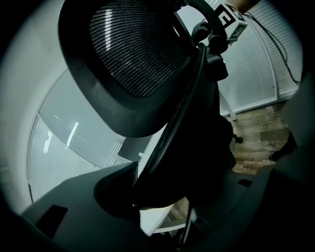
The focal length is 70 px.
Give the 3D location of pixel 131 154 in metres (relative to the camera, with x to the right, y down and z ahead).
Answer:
(-0.274, 0.299, 0.730)

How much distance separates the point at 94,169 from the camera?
58.4 cm

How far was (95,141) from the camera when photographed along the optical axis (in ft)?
2.082

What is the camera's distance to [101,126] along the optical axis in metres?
0.675

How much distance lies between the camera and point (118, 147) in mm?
718

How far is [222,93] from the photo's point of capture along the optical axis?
612 millimetres

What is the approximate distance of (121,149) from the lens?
0.708 m

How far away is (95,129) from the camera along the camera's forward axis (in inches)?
25.38

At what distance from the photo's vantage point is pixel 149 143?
2.690ft

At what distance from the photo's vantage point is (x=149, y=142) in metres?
0.823
